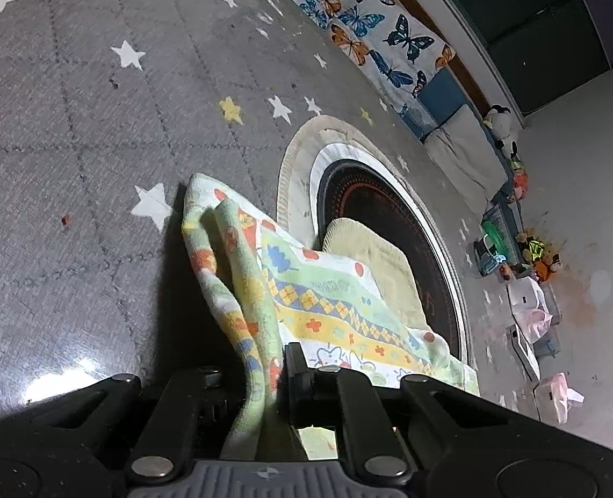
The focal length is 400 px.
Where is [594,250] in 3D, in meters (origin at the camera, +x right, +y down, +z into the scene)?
(1.649, 0.000, 1.836)

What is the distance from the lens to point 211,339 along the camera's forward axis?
6.22 inches

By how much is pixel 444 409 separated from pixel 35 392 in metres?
0.115

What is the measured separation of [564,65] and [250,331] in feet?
10.891

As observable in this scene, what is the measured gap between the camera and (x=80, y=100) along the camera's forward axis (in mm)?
150

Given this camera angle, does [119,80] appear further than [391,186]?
No

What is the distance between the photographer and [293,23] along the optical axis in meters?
0.410

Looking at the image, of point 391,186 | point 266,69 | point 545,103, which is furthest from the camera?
point 545,103

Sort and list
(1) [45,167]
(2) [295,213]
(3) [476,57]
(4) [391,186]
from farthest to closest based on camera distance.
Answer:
(3) [476,57] > (4) [391,186] > (2) [295,213] > (1) [45,167]

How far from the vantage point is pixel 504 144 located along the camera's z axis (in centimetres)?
213.7

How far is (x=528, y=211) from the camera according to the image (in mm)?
2318

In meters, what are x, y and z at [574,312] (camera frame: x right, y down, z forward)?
(1.446, 0.328, 1.765)

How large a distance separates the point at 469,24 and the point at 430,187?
2.421 meters

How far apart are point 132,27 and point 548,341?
6.770 ft

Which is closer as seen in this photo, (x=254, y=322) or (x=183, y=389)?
(x=183, y=389)

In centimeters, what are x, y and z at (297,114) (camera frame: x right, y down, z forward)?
(-0.6, -10.7, 30.6)

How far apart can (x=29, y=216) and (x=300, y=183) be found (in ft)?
0.586

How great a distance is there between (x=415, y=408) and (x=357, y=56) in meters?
1.807

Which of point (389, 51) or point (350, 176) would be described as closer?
point (350, 176)

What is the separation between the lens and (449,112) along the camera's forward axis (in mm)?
1964

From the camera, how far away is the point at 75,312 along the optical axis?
11.7cm

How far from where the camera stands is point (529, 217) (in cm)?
228.9

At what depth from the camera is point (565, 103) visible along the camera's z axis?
246.7 centimetres
